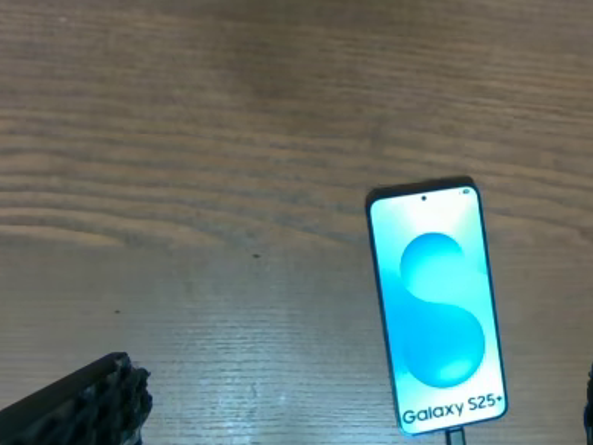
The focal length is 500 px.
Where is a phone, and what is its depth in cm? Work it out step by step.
Pixel: (433, 276)
Edge pixels: (419, 183), (455, 425)
Span in the image = sqrt((455 - 419)^2 + (425 - 183)^2) = 245 px
Physical span ≈ 15.9 cm
Distance = focal length * physical span / span in the image = 500 * 15.9 / 245 = 32.4 cm
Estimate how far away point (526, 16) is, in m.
0.338
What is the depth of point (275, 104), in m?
0.313
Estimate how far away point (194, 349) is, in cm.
30.6
